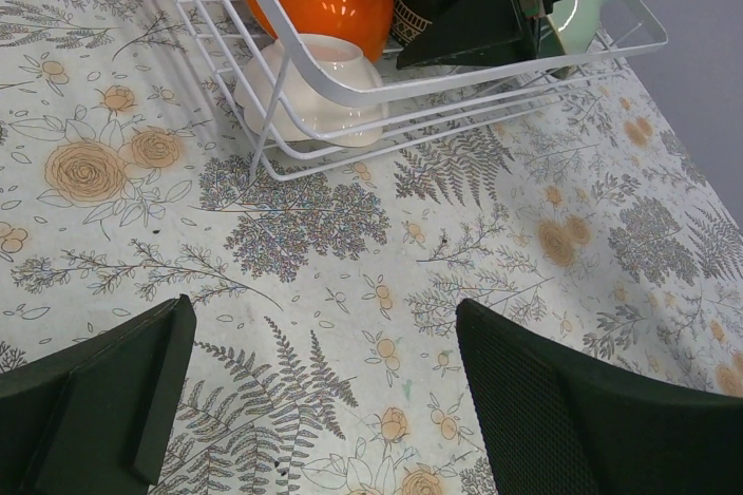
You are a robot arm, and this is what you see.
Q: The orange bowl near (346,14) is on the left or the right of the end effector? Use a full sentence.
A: In this image, the orange bowl near (346,14) sits on the gripper's right.
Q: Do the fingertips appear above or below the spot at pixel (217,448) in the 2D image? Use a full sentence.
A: The fingertips appear above the spot at pixel (217,448) in the 2D image.
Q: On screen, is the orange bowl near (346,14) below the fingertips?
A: No.
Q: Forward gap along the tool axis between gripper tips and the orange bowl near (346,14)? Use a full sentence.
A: The gripper's remaining advance to be level with the orange bowl near (346,14) is 227 mm.
